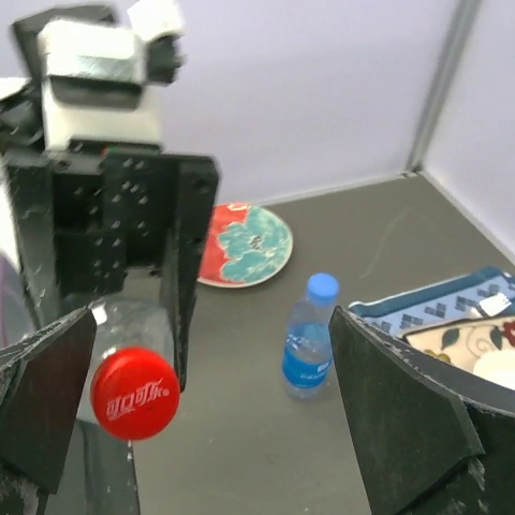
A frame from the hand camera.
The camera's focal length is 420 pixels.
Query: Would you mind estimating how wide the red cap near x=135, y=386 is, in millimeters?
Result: 29
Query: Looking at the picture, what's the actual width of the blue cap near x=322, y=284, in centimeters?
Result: 3.3
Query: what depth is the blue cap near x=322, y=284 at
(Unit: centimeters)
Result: 44.6
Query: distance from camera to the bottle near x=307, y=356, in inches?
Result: 19.8
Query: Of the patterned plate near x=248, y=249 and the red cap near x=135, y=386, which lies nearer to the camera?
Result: red cap
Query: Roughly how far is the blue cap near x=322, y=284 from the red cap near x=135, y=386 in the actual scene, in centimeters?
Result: 33.6
